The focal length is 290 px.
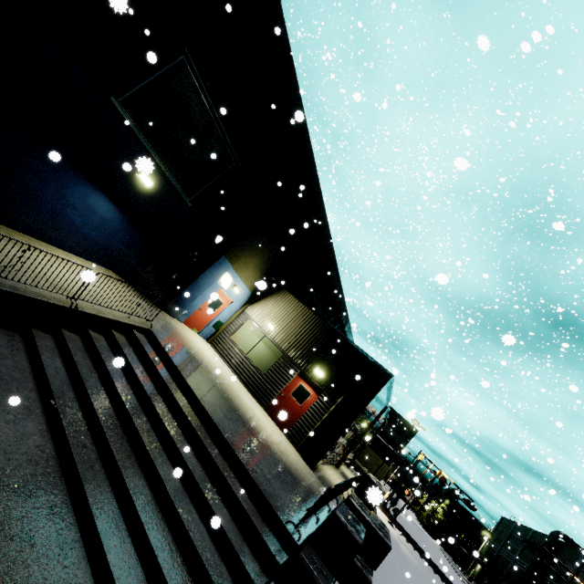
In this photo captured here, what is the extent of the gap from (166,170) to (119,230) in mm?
2601

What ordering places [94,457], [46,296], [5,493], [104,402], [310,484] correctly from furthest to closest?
1. [310,484]
2. [46,296]
3. [104,402]
4. [94,457]
5. [5,493]

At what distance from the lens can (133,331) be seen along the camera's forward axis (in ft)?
26.8

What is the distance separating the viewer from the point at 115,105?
8.08 meters

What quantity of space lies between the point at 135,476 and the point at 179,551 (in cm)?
135

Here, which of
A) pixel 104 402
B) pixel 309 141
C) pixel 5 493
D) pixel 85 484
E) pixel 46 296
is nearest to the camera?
pixel 5 493

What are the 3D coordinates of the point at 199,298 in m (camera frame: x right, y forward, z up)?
(-4.38, 13.82, -0.32)

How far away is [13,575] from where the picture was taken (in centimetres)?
310

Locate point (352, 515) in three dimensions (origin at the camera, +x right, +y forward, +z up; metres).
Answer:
(1.79, 8.60, -6.57)

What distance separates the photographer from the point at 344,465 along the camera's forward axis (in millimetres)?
23344

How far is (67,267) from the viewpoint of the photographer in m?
8.34

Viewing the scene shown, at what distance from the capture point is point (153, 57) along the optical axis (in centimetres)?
345

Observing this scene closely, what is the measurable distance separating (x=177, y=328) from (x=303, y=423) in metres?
6.70

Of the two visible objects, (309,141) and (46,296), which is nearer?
(46,296)

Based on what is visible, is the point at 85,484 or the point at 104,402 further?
the point at 104,402

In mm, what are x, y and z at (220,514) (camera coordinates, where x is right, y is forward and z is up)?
(-1261, 5141, -3912)

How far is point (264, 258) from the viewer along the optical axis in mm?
15383

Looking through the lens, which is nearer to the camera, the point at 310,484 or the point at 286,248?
the point at 310,484

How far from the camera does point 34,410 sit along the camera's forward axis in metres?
5.02

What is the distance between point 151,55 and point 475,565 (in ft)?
304

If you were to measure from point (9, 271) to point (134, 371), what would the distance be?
3159 mm

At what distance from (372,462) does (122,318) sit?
41074mm

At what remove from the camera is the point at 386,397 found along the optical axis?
55.9ft
